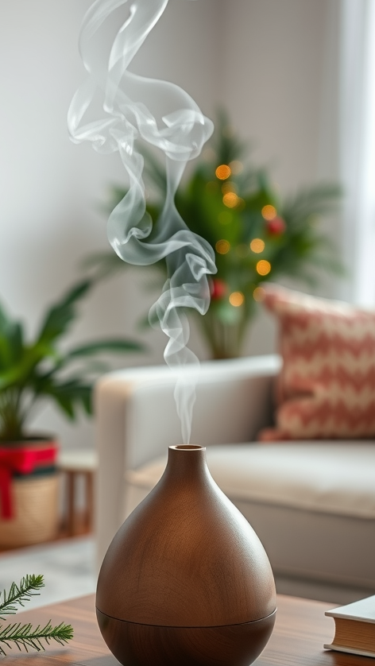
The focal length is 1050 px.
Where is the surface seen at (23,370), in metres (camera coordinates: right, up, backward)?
(-0.50, -0.12, -3.21)

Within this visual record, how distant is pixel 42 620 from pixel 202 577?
0.32 meters

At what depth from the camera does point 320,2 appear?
418 cm

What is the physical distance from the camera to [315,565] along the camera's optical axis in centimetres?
206

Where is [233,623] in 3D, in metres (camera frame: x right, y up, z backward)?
(0.04, -0.28, -1.01)

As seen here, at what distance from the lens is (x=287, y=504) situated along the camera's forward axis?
2.11m

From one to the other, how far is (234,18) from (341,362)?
2.40 meters

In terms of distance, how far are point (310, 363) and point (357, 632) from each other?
1437 mm

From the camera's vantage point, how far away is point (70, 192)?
3944 mm

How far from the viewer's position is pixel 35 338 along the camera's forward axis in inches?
145

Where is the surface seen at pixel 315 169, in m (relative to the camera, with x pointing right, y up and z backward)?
(0.52, 0.66, -4.26)

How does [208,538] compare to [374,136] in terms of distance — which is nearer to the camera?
[208,538]

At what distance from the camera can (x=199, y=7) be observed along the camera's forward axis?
4451mm

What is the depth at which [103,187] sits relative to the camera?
408cm

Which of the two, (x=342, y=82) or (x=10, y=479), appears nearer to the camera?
(x=10, y=479)

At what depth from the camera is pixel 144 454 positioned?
94.2 inches

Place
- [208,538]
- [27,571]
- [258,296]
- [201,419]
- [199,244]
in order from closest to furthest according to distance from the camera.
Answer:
[208,538]
[199,244]
[201,419]
[27,571]
[258,296]

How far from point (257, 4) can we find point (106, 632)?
12.3ft

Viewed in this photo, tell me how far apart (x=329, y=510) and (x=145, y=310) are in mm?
2356

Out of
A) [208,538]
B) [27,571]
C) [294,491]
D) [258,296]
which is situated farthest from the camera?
[258,296]

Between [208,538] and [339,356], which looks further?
[339,356]

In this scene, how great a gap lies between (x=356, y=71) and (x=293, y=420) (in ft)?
6.24

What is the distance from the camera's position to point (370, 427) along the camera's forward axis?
8.37 ft
